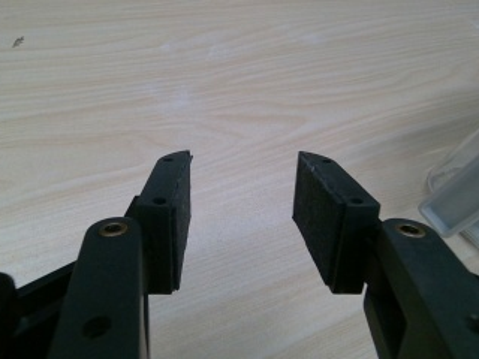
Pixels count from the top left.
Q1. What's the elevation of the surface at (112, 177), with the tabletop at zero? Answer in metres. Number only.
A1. 0.000

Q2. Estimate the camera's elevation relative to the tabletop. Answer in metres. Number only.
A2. 0.160

